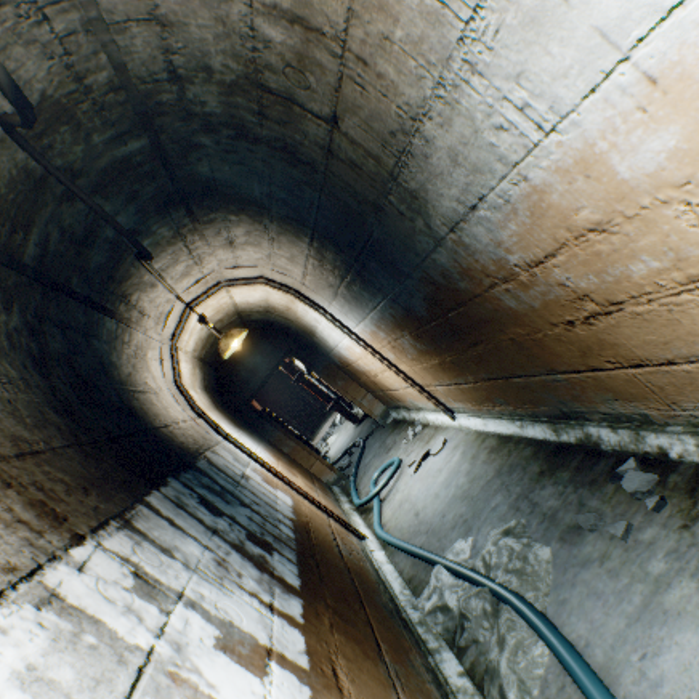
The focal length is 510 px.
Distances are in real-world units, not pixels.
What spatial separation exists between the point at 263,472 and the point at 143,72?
12.0ft

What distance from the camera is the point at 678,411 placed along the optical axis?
88.4 inches

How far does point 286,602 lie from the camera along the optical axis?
209 centimetres

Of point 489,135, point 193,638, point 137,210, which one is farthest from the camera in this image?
point 137,210

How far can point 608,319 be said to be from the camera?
2034mm

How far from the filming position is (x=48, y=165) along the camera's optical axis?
2.10m

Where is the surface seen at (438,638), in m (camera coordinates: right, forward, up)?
(0.56, 3.03, -1.81)

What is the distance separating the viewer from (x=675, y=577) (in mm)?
2003

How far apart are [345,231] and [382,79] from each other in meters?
1.43

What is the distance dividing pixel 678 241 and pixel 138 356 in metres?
3.73

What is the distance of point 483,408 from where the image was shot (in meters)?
4.54

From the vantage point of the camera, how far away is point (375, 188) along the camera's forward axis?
2.46 metres

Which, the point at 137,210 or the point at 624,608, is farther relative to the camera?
the point at 137,210

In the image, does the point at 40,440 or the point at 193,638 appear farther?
the point at 40,440

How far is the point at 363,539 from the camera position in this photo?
5259 millimetres

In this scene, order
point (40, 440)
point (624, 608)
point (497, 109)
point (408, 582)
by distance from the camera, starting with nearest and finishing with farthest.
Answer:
1. point (497, 109)
2. point (40, 440)
3. point (624, 608)
4. point (408, 582)

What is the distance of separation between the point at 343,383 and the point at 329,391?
12.9 ft

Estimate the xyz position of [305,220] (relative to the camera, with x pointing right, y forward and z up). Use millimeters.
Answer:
(-278, 3424, 819)

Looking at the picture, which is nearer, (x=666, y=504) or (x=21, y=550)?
(x=21, y=550)

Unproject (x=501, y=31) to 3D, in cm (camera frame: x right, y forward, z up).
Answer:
(38, 132, 78)

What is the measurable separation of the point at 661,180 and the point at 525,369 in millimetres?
1852

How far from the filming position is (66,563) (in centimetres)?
129

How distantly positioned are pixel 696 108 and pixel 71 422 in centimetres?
239
